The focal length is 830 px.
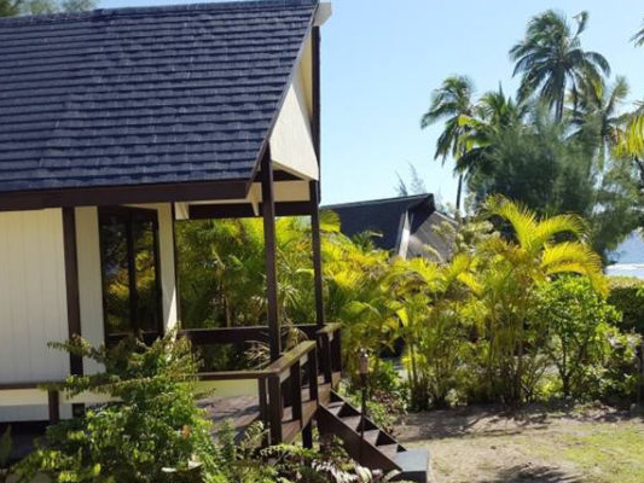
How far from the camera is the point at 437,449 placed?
38.1ft

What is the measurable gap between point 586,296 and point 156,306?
759 cm

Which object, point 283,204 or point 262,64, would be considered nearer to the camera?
point 262,64

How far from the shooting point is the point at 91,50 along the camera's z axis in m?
8.61

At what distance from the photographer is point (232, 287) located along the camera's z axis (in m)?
13.2

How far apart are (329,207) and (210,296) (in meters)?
20.4

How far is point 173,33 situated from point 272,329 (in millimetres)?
3636

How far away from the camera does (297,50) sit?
8172mm

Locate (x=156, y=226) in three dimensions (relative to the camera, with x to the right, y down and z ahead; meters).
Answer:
(-1.97, -0.18, 9.94)

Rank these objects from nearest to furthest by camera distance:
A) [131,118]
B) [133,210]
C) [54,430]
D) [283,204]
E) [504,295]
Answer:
[54,430], [131,118], [133,210], [283,204], [504,295]

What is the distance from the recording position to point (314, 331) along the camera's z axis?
10239 mm

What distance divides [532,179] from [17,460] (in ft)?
83.5

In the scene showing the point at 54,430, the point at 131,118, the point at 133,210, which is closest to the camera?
the point at 54,430

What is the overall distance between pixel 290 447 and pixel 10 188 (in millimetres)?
3019

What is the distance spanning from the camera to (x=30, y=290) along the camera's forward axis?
7.45m

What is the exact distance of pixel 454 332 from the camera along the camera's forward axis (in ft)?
46.9

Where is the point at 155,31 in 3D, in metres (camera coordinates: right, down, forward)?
(-1.78, -2.23, 8.91)

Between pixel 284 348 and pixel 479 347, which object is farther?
pixel 479 347

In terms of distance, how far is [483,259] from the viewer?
14032 millimetres

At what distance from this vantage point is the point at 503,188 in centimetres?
3068

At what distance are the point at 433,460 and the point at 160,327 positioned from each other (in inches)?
159

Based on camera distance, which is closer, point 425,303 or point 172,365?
point 172,365

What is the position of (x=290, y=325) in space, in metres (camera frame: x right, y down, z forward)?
(-0.38, 1.02, 10.11)
